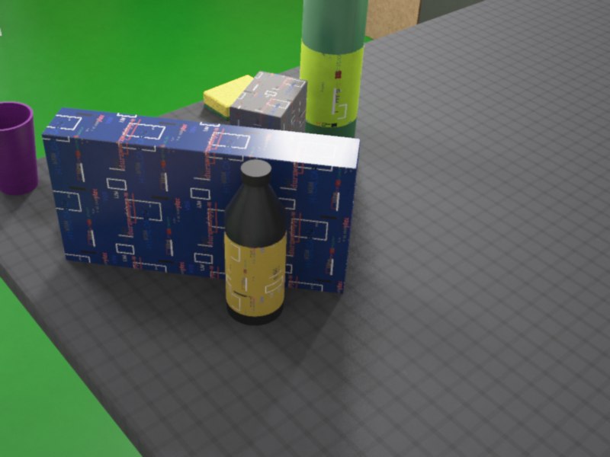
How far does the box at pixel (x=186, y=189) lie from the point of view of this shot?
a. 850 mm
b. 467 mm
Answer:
a.
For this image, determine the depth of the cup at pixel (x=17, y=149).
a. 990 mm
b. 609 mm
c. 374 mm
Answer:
a.
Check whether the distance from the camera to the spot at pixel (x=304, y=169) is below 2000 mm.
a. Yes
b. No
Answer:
a.
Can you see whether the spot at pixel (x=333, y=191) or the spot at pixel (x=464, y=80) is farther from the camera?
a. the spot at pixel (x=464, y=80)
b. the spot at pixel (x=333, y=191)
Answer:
a.
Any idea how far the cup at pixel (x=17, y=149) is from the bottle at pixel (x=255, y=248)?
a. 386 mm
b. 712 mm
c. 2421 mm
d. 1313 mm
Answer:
a.
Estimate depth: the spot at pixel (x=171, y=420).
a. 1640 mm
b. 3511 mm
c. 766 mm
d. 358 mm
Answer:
c.
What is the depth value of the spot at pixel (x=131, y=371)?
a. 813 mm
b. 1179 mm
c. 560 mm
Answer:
a.
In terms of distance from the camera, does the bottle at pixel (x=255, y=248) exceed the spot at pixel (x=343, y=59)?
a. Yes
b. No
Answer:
b.
